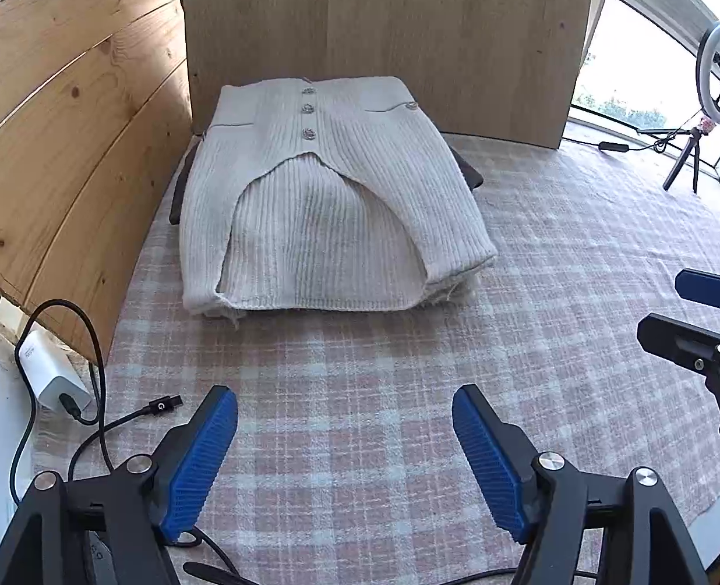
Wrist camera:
**Question:** What's the range from the camera to pixel (344, 345), in inches? Round it.
**Answer:** roughly 10 in

**Question:** Work out how far pixel (345, 355) is from pixel (313, 364). [inches] Round it.
**Answer:** roughly 1 in

**Question:** Which of pixel (466, 475) and pixel (345, 355) is at the front, depth-wise?
**Answer:** pixel (466, 475)

**Question:** I need the actual distance from pixel (271, 562) to pixel (466, 475), not the on-screen one. [inches] Round it.
**Answer:** roughly 5 in

**Question:** how much farther is pixel (321, 67) compared to pixel (171, 266)
[inches] Round it.
**Answer:** roughly 3 in

**Question:** What's the range from the camera to pixel (313, 364), in inches? Round it.
**Answer:** roughly 10 in

**Question:** Roughly how far is pixel (321, 67) from pixel (344, 345) in the actual scene, in inches? Round it.
**Answer:** roughly 12 in

